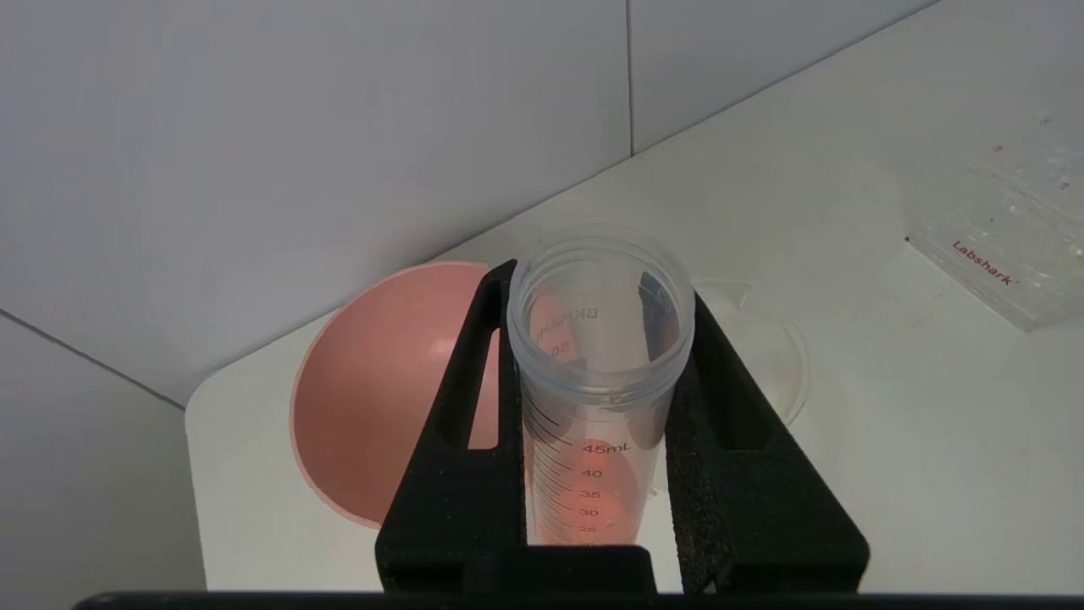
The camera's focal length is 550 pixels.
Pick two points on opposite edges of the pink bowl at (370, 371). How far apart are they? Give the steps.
Actual size ≈ 13.4 cm
Opposite edges: (320, 496), (414, 267)
Size in the image = sqrt((414 - 320)^2 + (496 - 267)^2) = 248 px
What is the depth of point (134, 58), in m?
0.240
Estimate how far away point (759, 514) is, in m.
0.067
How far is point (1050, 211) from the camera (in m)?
0.295
